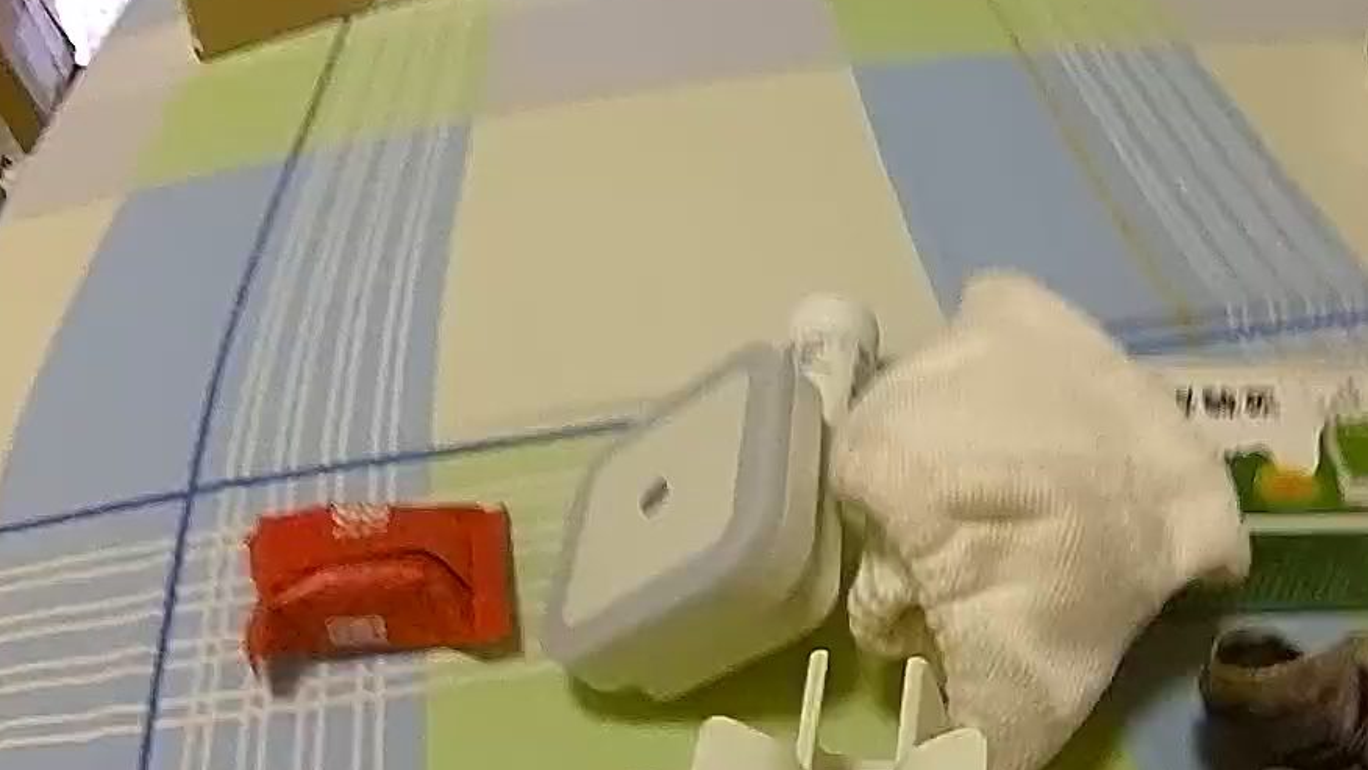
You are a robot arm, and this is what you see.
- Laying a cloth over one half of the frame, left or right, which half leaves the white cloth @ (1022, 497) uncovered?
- left
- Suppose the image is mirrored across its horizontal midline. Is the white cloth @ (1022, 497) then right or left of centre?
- right
